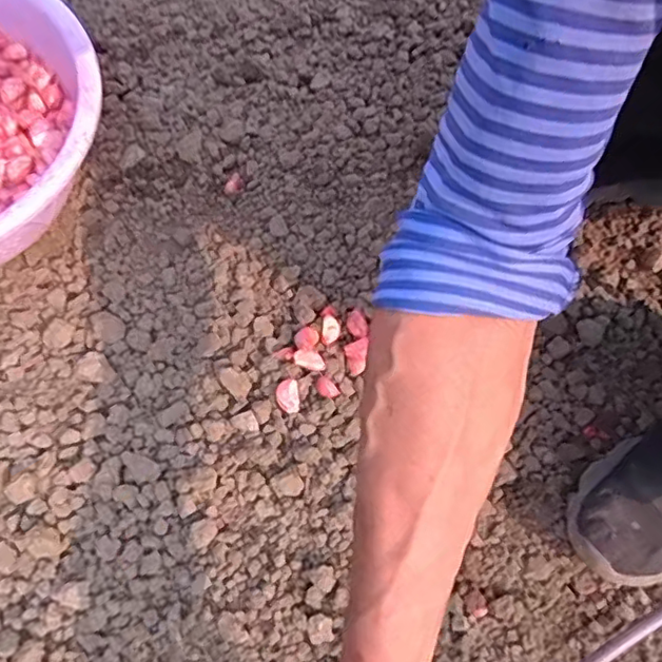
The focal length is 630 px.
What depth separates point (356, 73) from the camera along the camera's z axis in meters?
0.756

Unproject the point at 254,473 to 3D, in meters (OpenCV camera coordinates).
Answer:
(-0.068, 0.126, 0.558)

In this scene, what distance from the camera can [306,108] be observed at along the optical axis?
2.404 feet

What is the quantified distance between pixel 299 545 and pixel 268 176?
0.388 metres

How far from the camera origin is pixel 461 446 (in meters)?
0.311

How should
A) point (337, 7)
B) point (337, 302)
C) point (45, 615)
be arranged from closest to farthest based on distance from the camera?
point (45, 615) < point (337, 302) < point (337, 7)

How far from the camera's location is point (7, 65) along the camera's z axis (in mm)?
672

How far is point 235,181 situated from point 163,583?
417 millimetres

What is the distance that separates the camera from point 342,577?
523 mm

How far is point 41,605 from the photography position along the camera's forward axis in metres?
0.518

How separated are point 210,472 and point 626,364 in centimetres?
41.1

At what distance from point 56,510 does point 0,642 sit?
10.6cm

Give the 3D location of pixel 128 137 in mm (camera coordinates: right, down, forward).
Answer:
(-227, -216, 706)

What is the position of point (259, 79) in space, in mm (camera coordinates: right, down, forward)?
(-84, -298, 750)

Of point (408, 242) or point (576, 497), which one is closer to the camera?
point (408, 242)

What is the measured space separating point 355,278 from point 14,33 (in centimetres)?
45.0

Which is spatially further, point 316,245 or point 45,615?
point 316,245

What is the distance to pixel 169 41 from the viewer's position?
780mm

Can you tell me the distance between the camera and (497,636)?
0.516m

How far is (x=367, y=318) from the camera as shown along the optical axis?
0.615 m

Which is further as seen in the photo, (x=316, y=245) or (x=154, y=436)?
(x=316, y=245)

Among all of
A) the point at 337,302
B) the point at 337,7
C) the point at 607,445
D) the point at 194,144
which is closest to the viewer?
the point at 607,445

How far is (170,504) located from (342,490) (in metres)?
0.150
